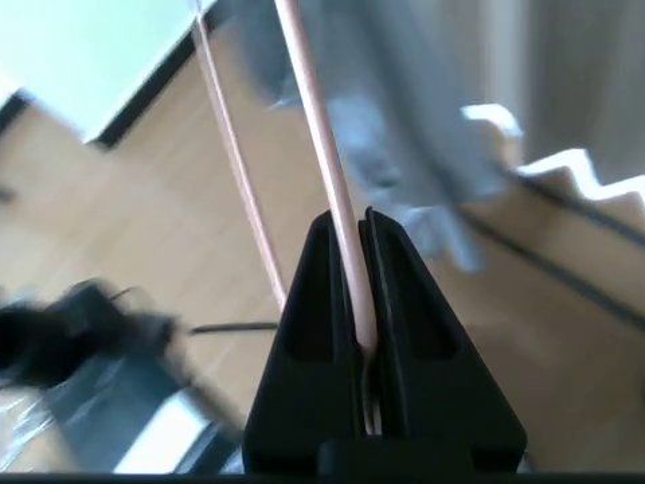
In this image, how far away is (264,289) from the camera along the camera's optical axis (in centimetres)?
141.4

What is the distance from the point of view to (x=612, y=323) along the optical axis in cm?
92.8

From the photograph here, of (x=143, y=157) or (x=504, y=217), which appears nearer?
(x=504, y=217)

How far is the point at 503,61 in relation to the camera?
871 mm

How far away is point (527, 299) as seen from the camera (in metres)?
1.012

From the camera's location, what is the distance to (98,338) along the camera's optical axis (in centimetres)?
48.5

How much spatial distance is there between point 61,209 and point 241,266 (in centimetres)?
107.0

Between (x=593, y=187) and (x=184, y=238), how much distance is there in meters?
1.296

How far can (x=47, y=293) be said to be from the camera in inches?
71.50

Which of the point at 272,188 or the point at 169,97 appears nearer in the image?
the point at 272,188

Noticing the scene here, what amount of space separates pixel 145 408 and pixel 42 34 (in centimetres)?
170.7

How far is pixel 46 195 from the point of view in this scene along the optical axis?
206.3 centimetres

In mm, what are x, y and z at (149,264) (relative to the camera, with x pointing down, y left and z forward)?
(83, 650, 1652)

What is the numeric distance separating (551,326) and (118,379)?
2.933 feet

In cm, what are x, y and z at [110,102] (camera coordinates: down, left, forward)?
(-60.5, 91.7, 189.1)

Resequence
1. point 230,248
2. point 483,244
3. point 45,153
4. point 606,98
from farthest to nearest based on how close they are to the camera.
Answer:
point 45,153
point 230,248
point 483,244
point 606,98

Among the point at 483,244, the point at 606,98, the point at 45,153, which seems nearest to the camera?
the point at 606,98

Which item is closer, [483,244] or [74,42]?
[483,244]

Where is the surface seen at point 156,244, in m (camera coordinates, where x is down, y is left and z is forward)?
(0.007, 0.631, 1.668)

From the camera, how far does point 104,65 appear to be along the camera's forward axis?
70.21 inches

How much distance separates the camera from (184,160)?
68.56 inches

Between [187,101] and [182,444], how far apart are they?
1.691 m

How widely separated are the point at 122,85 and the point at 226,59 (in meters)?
0.512
